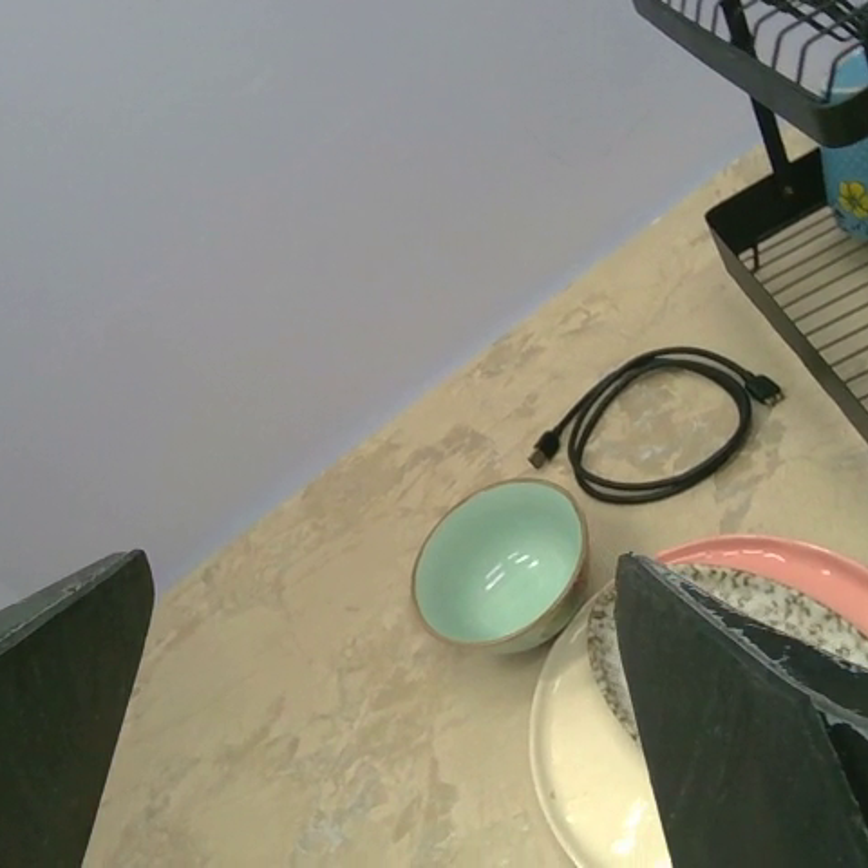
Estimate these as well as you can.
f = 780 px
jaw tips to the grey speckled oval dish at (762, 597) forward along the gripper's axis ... 132mm
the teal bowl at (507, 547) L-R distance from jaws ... Right 65mm
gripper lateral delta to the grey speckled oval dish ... Right 190mm
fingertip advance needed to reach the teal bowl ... 208mm
